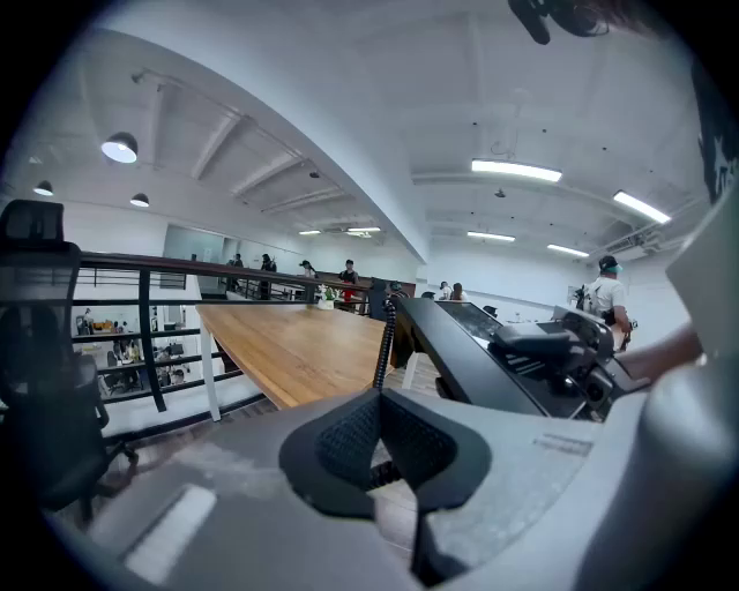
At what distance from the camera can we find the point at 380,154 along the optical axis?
2.344 metres

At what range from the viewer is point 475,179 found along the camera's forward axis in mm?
2861

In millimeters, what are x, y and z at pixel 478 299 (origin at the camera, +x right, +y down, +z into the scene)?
(3805, -3, 5637)

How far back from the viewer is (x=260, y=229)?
6301 millimetres

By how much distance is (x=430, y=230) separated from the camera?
5.962 metres

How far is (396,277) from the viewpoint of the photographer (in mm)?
6527

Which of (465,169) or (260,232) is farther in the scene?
(260,232)

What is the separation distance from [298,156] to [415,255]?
414.7cm

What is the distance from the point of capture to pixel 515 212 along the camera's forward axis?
370.1cm

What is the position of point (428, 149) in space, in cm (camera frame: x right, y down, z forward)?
(110.2, -288.2, 264.6)

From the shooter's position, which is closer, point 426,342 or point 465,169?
point 426,342

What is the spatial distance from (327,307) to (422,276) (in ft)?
18.226

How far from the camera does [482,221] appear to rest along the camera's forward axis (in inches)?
182.74

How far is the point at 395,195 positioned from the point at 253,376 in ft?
11.753

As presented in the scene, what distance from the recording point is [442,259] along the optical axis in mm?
6146

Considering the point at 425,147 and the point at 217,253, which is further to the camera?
the point at 217,253

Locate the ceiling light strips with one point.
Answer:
(517, 171)

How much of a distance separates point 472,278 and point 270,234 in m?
8.293
